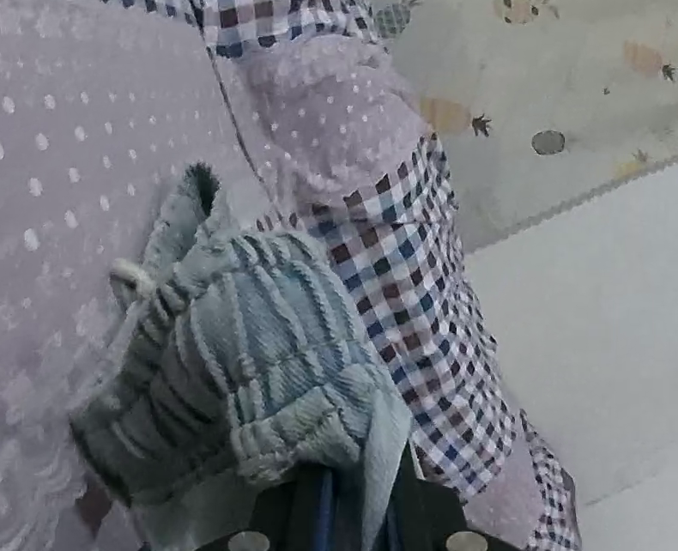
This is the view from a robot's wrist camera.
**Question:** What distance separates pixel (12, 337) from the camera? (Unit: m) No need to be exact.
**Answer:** 0.17 m

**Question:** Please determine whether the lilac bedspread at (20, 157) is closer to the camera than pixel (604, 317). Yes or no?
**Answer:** yes

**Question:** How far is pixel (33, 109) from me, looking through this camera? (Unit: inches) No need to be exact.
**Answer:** 9 in

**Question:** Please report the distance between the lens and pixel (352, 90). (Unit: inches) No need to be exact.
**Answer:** 27 in

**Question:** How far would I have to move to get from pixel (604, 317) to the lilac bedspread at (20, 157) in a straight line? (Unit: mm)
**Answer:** 1500 mm

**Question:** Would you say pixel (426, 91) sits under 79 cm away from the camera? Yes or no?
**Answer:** no

